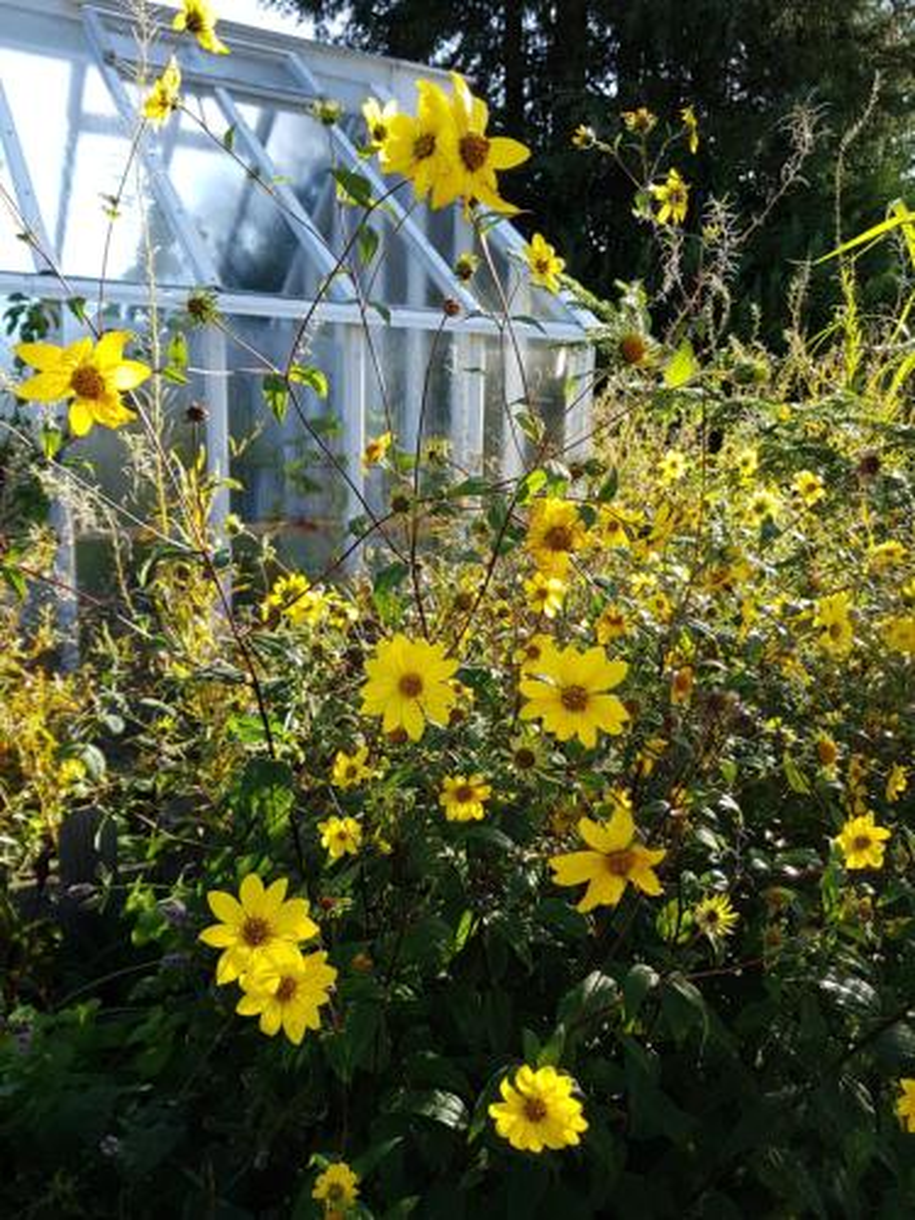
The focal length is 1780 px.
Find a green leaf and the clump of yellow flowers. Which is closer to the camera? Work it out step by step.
Green leaf: pixel (264, 794), depth ≈ 130.5 cm
Clump of yellow flowers: pixel (269, 957), depth ≈ 100.9 cm
Compare the depths: 100.9 < 130.5
Closer: clump of yellow flowers
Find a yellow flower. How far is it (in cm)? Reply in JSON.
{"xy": [477, 152], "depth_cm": 105.1}
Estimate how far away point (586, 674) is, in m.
1.091
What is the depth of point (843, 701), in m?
1.437
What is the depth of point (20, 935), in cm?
154.6
